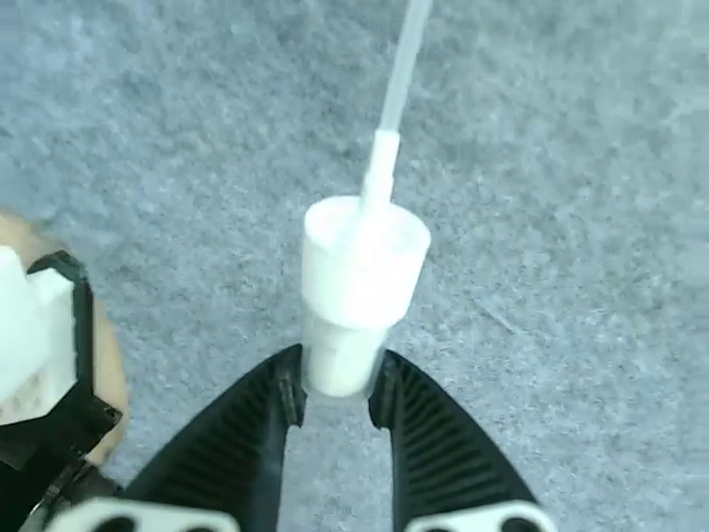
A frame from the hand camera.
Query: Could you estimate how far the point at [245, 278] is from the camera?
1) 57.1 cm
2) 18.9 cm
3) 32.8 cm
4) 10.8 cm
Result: 2
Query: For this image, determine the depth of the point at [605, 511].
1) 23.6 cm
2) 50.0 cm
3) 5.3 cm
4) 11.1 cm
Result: 1
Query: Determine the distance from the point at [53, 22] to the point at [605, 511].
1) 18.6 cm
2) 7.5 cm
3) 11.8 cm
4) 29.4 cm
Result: 4
